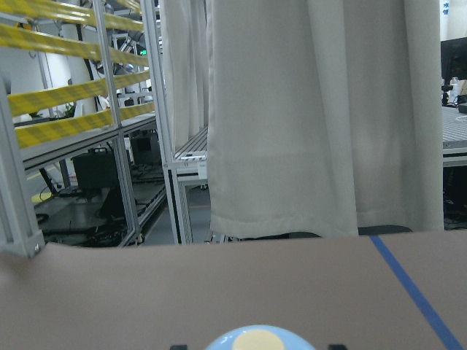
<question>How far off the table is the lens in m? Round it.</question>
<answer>about 0.18 metres</answer>
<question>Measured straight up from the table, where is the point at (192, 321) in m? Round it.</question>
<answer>about 0.00 metres</answer>
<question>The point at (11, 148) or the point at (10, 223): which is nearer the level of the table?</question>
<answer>the point at (10, 223)</answer>
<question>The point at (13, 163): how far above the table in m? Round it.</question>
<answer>about 0.11 metres</answer>
